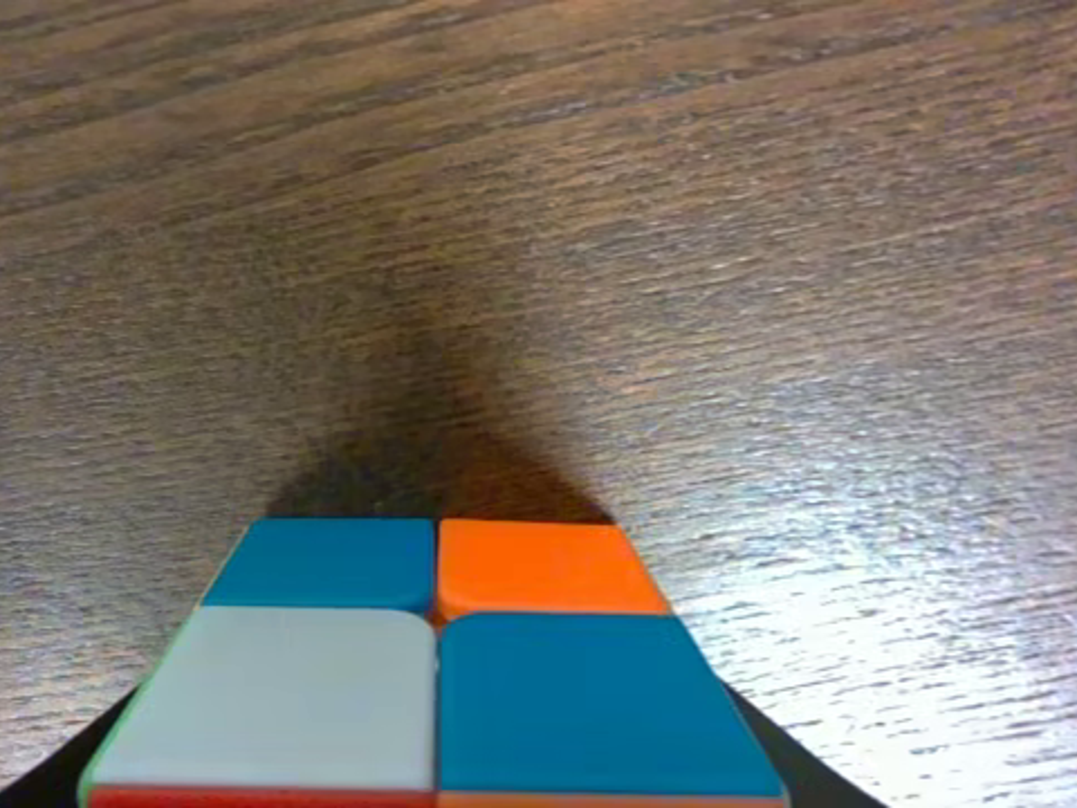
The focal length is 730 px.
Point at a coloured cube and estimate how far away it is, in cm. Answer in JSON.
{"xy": [588, 719], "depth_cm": 6.1}
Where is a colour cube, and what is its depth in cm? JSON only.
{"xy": [324, 703], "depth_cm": 6.3}
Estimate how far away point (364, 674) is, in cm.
6.6
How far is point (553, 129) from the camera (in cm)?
8.8
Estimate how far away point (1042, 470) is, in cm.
9.6
